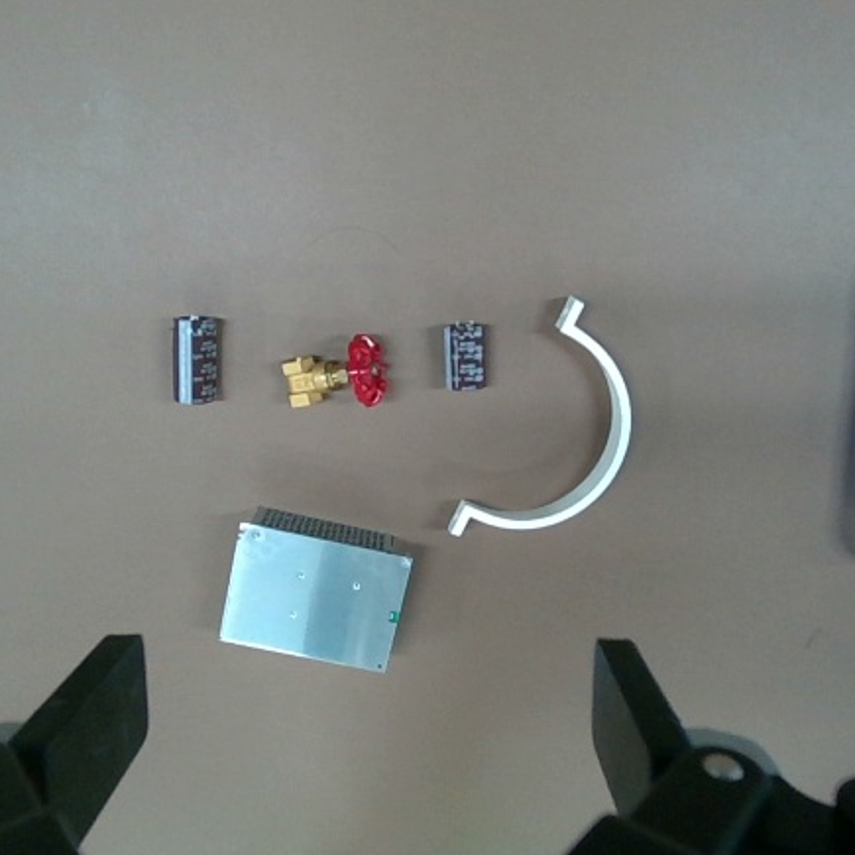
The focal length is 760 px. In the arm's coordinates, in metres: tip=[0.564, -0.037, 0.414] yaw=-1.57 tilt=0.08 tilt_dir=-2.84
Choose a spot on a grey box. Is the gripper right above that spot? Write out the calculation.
Grey box: at (317, 588)
Going straight down, the gripper lands at: (390, 384)
Offset right in the image ≈ -0.058 m
Offset up in the image ≈ -0.149 m
Image right, in the arm's axes = (cos(yaw), sin(yaw)) = (cos(-1.57), sin(-1.57)) = (0.001, -1.000)
Image up, in the arm's axes = (-sin(yaw), cos(yaw)) = (1.000, 0.001)
Move = offset right * image right + offset up * image up = -0.058 * (0.001, -1.000) + (-0.149) * (1.000, 0.001) = (-0.149, 0.058) m
Target = tip + move = (0.564, -0.037) + (-0.149, 0.058) = (0.415, 0.021) m
Distance to move = sqrt((-0.149)^2 + 0.058^2) = 0.160 m
Lined up (within 0.02 m)? 0.160 >= 0.02, so no
